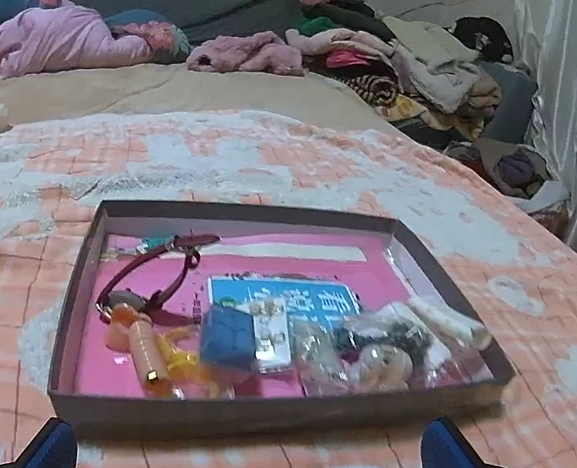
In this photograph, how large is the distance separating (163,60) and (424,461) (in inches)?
61.75

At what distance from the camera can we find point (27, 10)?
1.112 m

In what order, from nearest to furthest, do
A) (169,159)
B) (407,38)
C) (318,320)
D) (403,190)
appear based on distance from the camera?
(318,320) < (169,159) < (403,190) < (407,38)

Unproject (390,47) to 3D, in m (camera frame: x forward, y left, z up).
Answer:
(1.711, -0.455, 0.830)

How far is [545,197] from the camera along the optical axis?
143.0cm

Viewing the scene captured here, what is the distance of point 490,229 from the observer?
582mm

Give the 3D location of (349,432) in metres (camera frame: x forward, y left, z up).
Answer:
(0.243, -0.040, -0.122)

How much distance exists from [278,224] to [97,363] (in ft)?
0.748

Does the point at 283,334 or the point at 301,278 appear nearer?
the point at 283,334

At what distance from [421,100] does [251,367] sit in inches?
68.54

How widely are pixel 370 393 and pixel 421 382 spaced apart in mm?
63

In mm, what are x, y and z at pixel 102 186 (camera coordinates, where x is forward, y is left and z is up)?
(456, 211, 61)

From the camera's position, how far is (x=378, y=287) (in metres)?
0.389

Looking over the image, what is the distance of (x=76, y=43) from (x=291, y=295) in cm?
131.2

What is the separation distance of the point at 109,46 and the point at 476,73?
1.536 m

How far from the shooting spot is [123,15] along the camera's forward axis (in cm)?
135.8

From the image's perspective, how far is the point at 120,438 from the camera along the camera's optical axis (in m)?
0.200

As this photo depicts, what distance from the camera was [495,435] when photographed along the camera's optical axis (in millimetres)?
261

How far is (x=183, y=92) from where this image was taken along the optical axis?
1.023 metres

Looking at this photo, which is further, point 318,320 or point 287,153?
point 287,153

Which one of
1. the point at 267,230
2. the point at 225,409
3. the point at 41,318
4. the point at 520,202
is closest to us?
the point at 225,409

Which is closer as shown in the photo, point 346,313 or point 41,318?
point 41,318

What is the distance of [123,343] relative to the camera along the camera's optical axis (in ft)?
0.836
